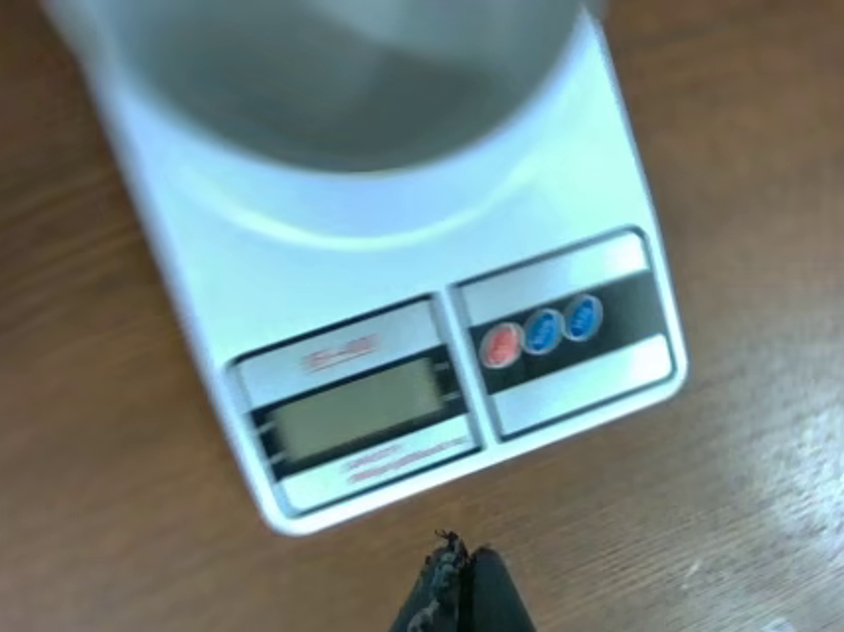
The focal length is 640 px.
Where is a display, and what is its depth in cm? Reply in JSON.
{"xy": [386, 397], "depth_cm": 20.8}
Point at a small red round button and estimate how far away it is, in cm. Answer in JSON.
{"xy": [501, 344], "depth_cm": 21.3}
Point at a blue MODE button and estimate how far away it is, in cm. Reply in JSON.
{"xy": [584, 315], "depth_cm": 21.7}
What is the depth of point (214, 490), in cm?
21.7
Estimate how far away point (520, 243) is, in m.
0.209
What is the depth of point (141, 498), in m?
0.213
